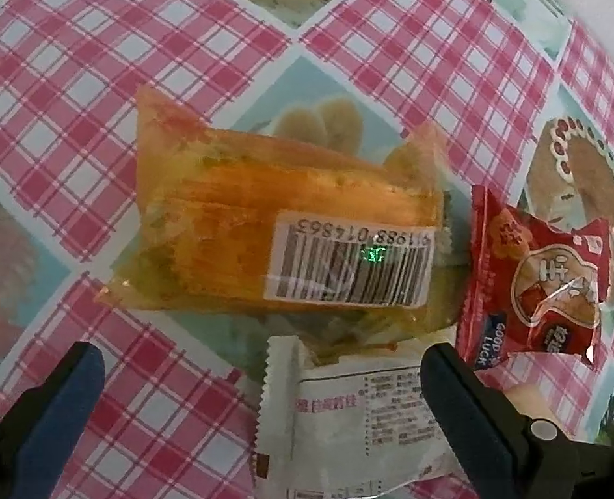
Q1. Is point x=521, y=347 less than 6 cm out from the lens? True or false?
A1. false

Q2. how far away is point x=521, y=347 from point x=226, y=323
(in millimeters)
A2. 114 mm

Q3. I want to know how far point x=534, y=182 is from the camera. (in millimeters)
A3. 183 mm

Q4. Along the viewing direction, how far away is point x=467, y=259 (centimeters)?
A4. 16.0 cm

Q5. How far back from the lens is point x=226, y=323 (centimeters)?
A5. 12.8 cm

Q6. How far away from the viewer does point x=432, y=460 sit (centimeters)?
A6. 12.8 cm

